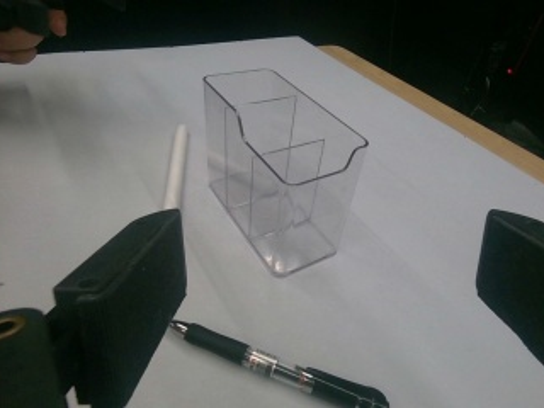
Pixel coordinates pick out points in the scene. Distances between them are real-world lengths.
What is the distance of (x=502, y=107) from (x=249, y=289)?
2.210 meters

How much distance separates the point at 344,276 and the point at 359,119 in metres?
0.265

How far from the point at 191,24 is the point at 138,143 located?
675 mm

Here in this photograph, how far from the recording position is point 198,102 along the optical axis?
46.5cm

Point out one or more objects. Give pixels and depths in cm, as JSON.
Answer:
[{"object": "black pen", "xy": [279, 366], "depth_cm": 21.0}]

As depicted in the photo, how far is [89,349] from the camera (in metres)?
0.063

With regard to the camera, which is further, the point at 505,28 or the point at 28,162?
the point at 505,28

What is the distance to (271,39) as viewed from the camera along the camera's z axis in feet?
2.247

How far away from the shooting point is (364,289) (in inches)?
10.48

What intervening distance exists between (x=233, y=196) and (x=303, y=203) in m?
0.080

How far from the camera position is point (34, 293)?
0.243m

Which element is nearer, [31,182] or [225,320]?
[225,320]

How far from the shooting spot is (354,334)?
23.8 cm

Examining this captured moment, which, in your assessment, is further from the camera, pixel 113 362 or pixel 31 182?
pixel 31 182

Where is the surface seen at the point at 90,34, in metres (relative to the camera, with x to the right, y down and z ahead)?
(-0.384, -0.360, 0.799)

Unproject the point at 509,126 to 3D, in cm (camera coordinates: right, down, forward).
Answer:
(129.1, -42.1, 193.4)

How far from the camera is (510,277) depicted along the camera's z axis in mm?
80

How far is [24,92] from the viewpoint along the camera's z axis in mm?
446
